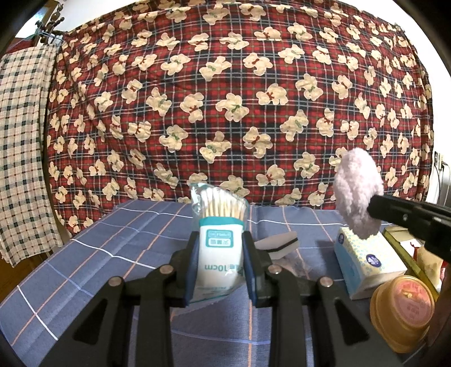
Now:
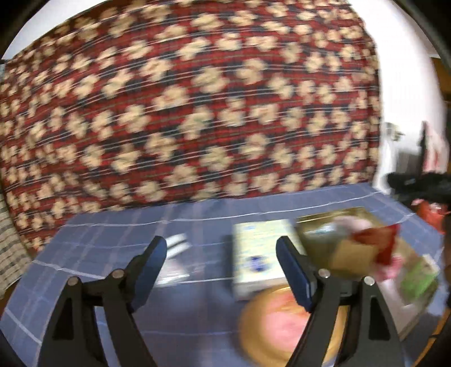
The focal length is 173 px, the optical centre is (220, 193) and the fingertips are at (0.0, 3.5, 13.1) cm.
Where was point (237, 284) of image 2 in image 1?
[358, 281]
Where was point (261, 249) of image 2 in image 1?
[372, 249]
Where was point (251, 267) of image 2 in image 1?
[372, 262]
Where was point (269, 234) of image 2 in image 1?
[372, 238]
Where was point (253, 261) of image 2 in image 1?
[371, 258]
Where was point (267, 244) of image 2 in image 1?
[374, 245]
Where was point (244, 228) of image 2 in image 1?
[351, 232]
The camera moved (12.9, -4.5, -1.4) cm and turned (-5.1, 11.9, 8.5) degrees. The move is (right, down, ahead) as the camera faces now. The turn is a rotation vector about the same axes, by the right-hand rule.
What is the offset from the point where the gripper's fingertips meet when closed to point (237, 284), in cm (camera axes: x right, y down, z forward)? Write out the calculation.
In image 1: (358, 281)
Lens distortion: too large to triangulate
Estimated depth ~ 18.6 cm
Right of the camera ~ 2.0 cm
Down from the camera ~ 11.0 cm
Offset = (right, down, depth) - fingertips = (2.0, 11.0, 18.6) - (0.0, 3.5, 13.1) = (2.0, 7.5, 5.5) cm
Between the fingers? no
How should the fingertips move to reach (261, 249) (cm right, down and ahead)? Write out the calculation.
In image 1: (372, 249)
Lens distortion: too large to triangulate
Estimated depth ~ 22.4 cm
Right of the camera ~ 5.6 cm
Down from the camera ~ 7.7 cm
Offset = (right, down, depth) - fingertips = (5.6, 7.7, 22.4) - (0.0, 3.5, 13.1) = (5.6, 4.2, 9.3) cm
Between the fingers? no
